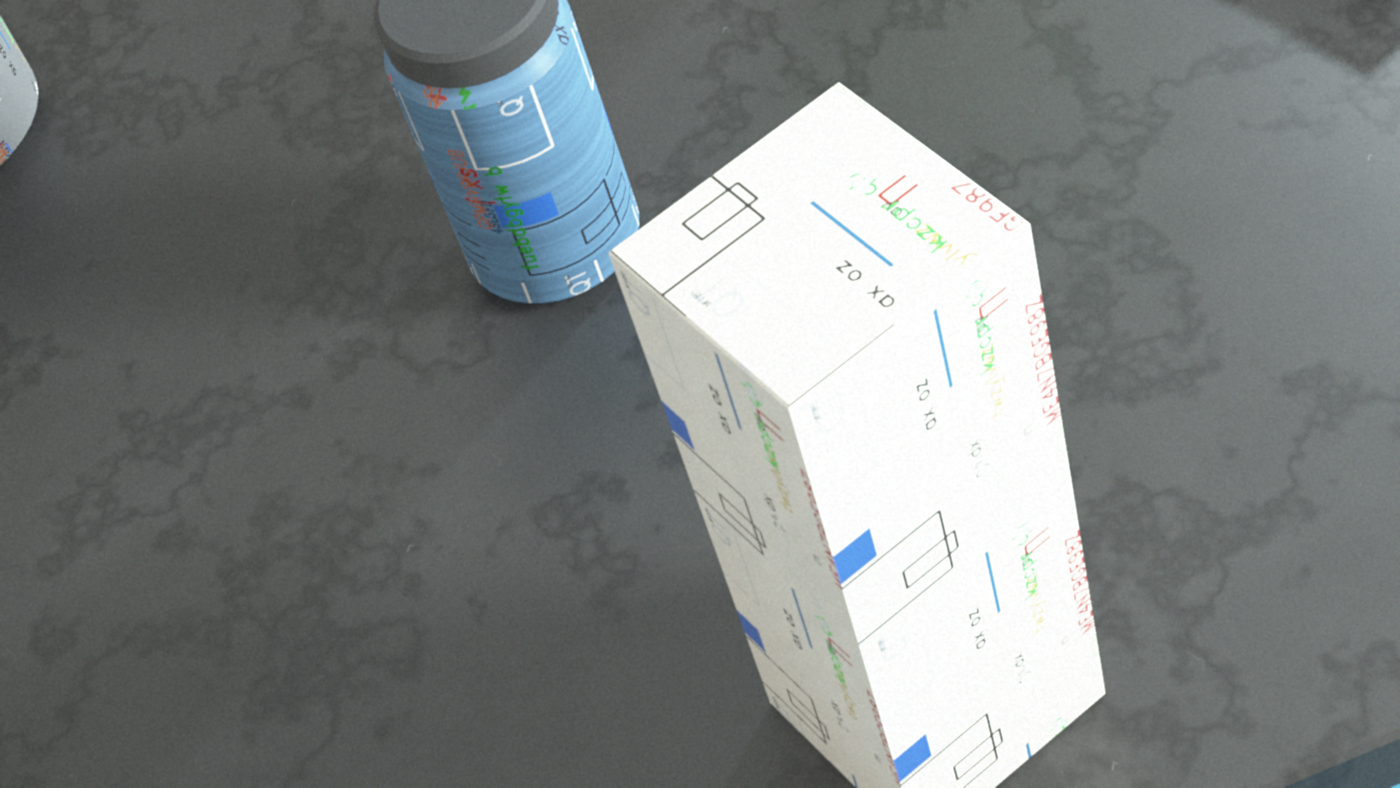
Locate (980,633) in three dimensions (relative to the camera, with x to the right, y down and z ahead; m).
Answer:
(0.073, 0.062, 0.669)

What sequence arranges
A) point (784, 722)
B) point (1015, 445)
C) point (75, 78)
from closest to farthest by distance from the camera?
point (1015, 445) < point (784, 722) < point (75, 78)

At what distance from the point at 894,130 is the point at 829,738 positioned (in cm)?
20.0

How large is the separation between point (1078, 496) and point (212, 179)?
353 millimetres

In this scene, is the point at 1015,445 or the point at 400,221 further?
the point at 400,221

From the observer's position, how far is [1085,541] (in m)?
0.77

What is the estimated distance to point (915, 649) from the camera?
0.65m

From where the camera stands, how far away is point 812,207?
591 millimetres

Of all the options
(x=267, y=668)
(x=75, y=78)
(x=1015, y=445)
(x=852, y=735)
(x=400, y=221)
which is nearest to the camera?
(x=1015, y=445)

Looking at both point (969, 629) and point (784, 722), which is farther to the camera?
point (784, 722)

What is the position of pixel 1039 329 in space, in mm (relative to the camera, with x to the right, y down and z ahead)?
(80, -15, 603)

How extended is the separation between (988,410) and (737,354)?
73mm

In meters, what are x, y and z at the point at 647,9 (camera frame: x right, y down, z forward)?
(-0.019, -0.142, 0.949)

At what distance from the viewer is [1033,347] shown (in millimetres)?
606

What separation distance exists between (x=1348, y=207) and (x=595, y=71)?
275 mm

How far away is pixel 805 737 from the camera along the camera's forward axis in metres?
0.75

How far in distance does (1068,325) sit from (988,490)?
200 millimetres

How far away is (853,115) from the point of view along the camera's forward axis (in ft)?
1.99

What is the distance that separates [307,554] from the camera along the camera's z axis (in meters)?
0.83

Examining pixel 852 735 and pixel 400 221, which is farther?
pixel 400 221

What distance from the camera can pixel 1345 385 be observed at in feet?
2.57

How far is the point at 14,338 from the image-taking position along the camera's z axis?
35.94 inches

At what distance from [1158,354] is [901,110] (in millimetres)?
142
